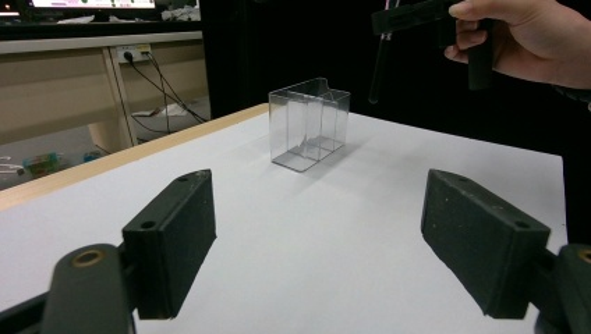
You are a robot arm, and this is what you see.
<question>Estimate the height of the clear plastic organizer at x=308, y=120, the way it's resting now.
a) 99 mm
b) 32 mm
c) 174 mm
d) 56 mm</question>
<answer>a</answer>
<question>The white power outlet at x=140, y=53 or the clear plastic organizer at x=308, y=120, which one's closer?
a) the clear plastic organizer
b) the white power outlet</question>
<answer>a</answer>
